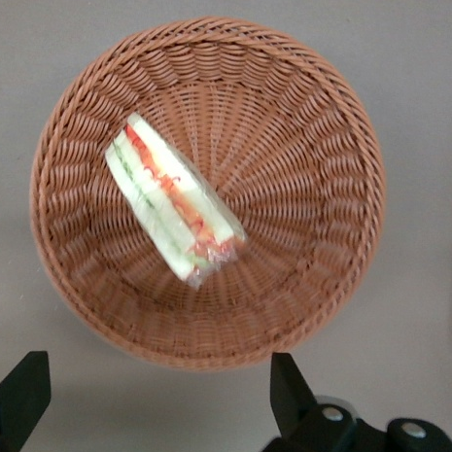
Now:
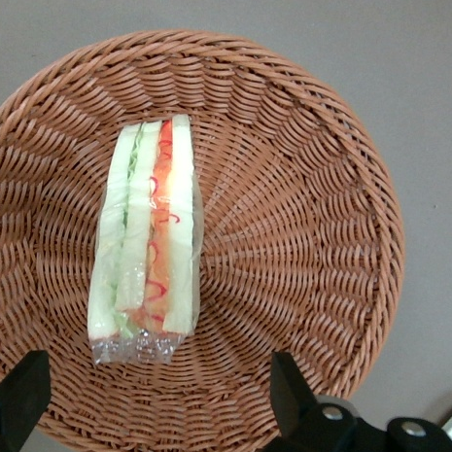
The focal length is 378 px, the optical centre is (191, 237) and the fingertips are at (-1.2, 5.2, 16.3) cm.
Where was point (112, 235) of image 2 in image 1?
[150, 218]
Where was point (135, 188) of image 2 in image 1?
[141, 182]
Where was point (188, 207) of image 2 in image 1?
[178, 167]
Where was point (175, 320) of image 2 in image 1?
[220, 233]
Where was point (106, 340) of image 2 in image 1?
[192, 274]
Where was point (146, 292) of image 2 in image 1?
[193, 231]
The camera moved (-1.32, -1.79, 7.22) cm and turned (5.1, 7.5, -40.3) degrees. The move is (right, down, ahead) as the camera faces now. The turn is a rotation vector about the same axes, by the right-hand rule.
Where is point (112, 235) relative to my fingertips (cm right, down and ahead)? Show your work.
Same point in image 1: (150, 218)
Lens distortion: small
Corrected for the turn = (150, 218) rotated by (-5.1, -7.5, 40.3) degrees = (114, 210)
Disparity in y = 210 − 235 = -25 px
Pixels from centre = 210 − 237 = -27 px
Depth = (focal length × move down − pixels from centre × move ahead) / disparity = (378 × (-1.79) − (-27) × 7.22) / (-25) = (-676.62 − (-194.94)) / (-25) = -481.68 / (-25) = 19.3 cm
Right of the camera = (x − centre x) × depth / focal length = (112 − 191) × 19.3 / 378 = -4.0 cm
Down from the camera = (y − centre y) × depth / focal length = (235 − 237) × 19.3 / 378 = -0.1 cm
From the fingertips = (right, down, depth) − fingertips = (-4.0, -0.1, 19.3) − (-1.2, 5.2, 16.3) = (-2.8, -5.3, 3.0) cm
Between the fingers? no
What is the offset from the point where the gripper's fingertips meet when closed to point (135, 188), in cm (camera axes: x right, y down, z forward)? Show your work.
Same point in image 1: (141, 182)
Lens distortion: small, but the parallax is too slight for a reliable depth
Depth ≈ 20.7 cm
Right of the camera = (x − centre x) × depth / focal length = (135 − 191) × 20.7 / 378 = -3.1 cm
Down from the camera = (y − centre y) × depth / focal length = (188 − 237) × 20.7 / 378 = -2.7 cm
From the fingertips = (right, down, depth) − fingertips = (-3.1, -2.7, 20.7) − (-1.2, 5.2, 16.3) = (-1.9, -7.9, 4.4) cm
Between the fingers? no
